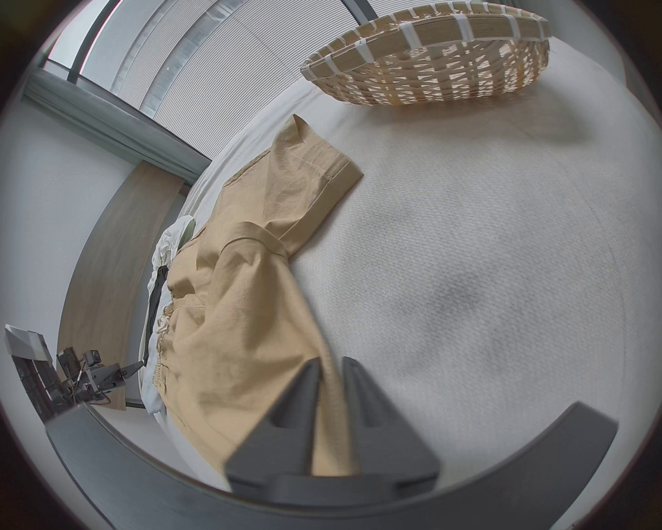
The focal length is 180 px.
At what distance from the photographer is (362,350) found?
0.086 meters

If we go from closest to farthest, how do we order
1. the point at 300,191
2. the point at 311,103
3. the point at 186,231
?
the point at 300,191, the point at 311,103, the point at 186,231

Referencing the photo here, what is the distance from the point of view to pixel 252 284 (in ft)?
0.303

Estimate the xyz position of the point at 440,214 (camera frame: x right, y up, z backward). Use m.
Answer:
(0.058, 0.026, -0.082)

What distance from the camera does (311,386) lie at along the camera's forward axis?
0.208 ft

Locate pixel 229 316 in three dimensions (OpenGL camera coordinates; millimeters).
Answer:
(-54, -27, -87)

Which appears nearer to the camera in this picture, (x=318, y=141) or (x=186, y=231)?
(x=318, y=141)

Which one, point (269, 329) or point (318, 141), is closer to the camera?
point (269, 329)

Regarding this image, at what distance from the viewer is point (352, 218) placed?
0.386 feet

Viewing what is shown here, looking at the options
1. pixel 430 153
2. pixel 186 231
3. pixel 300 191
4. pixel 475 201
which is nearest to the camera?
pixel 475 201

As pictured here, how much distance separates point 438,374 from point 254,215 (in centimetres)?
23.1

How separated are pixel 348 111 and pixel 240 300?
243 millimetres

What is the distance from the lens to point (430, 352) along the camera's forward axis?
6.7 centimetres

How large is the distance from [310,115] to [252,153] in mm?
174

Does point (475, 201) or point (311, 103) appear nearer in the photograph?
point (475, 201)

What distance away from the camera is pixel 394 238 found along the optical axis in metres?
0.095

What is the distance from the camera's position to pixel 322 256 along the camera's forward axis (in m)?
0.124

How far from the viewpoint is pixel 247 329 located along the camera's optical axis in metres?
0.086

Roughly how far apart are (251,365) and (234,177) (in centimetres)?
33.9

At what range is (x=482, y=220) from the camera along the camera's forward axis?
69 millimetres

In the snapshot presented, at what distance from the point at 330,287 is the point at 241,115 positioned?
1339 mm

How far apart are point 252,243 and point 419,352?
104mm

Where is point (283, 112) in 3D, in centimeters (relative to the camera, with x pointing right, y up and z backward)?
(-12.0, 39.7, -36.8)
